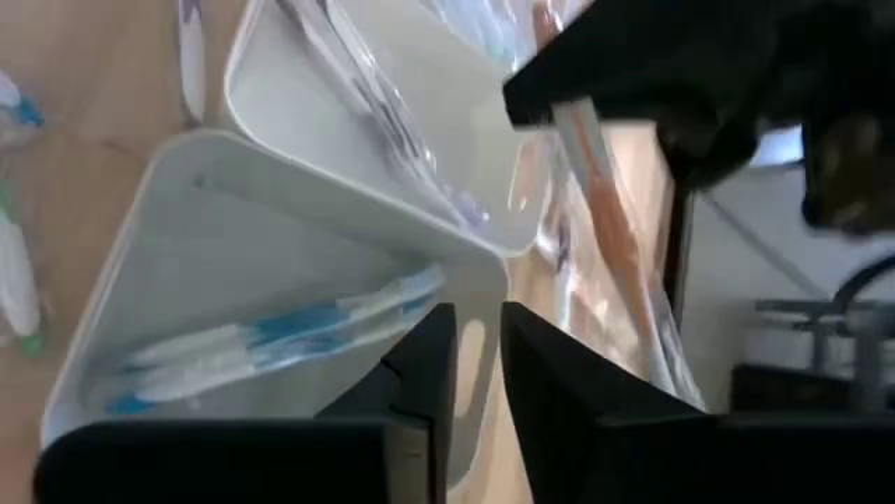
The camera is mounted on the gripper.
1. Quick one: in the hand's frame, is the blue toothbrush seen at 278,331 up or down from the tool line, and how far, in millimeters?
Down by 76 millimeters.
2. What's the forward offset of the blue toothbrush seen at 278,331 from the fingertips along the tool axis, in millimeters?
Approx. 124 millimeters.
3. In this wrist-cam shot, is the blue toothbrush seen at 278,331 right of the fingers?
No.
